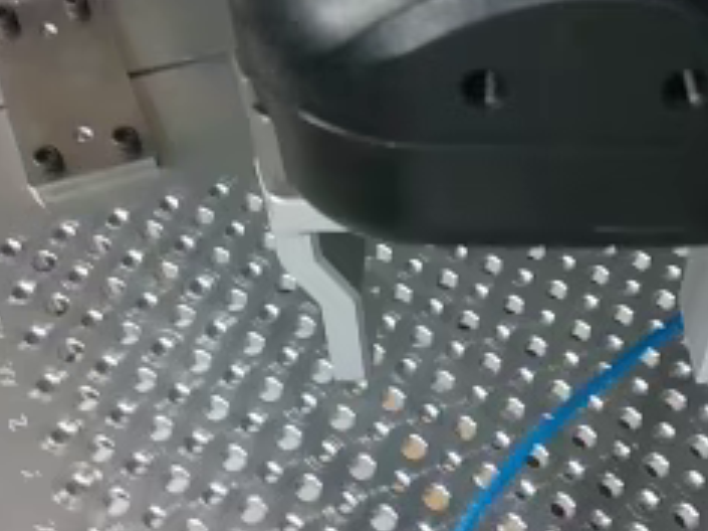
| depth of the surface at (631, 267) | 369 millimetres |
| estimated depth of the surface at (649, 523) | 312 millimetres |
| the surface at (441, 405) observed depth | 335 millimetres |
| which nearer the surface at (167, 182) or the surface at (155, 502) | the surface at (155, 502) |
